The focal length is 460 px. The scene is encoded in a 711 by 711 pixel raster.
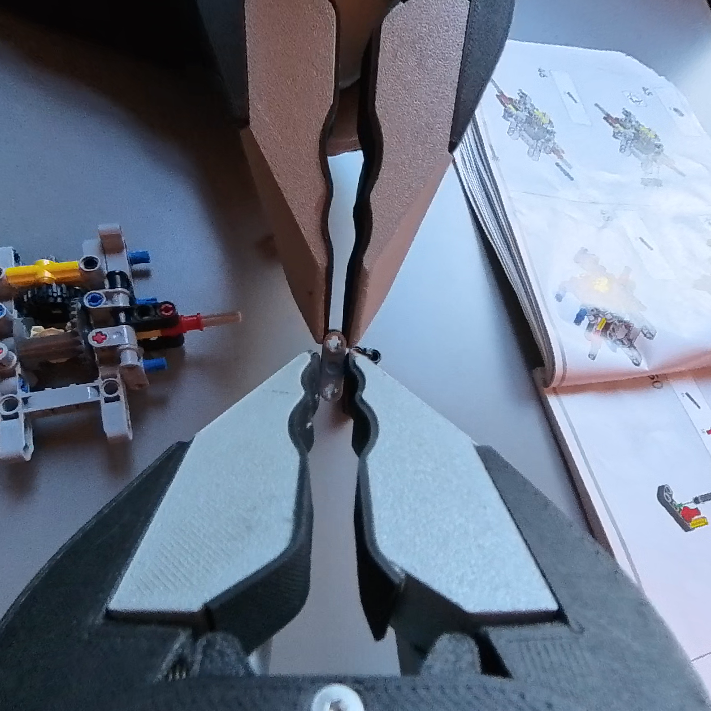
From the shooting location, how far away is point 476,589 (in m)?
0.065

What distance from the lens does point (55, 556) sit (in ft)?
0.219

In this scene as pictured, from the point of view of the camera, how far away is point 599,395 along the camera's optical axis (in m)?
0.237

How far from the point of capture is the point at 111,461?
165 mm

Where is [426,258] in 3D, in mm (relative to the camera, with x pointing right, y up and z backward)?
(38, 49, -252)

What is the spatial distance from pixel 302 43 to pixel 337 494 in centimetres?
15.1

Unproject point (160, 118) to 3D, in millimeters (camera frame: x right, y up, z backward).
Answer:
(-102, 119, -246)

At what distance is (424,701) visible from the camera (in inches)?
1.86

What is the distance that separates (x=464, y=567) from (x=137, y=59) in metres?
0.302

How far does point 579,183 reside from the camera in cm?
30.1

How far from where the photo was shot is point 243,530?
72mm

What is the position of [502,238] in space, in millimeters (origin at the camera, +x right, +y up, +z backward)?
(80, 61, -262)

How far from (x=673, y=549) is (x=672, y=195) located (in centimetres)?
22.4

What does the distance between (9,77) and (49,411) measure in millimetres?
184

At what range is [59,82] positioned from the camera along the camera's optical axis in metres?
0.239

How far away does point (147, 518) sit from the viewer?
0.074 m
